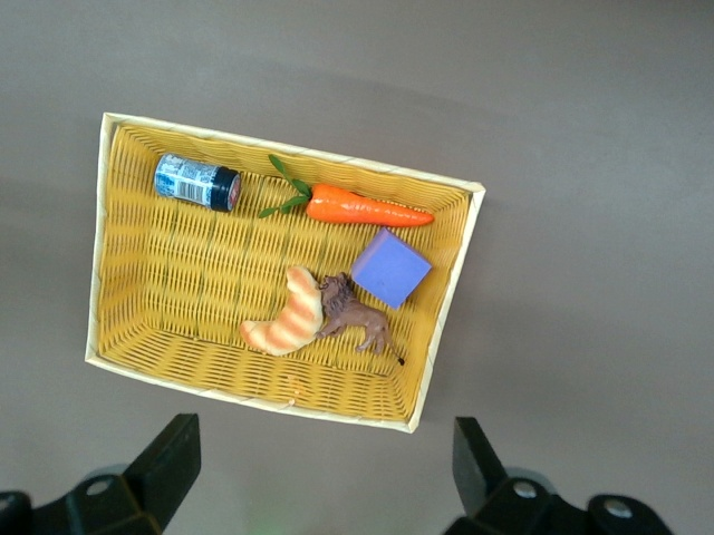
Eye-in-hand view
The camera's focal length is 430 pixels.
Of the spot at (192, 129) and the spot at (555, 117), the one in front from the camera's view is the spot at (192, 129).
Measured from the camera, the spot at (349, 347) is 540mm away.
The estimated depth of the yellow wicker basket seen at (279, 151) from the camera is 432mm.
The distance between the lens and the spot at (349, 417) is 492mm.
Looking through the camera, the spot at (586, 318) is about 536mm away.
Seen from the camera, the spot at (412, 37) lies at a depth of 474mm.
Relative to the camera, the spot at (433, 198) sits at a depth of 473mm.
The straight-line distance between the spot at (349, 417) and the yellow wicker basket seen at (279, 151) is 302mm.
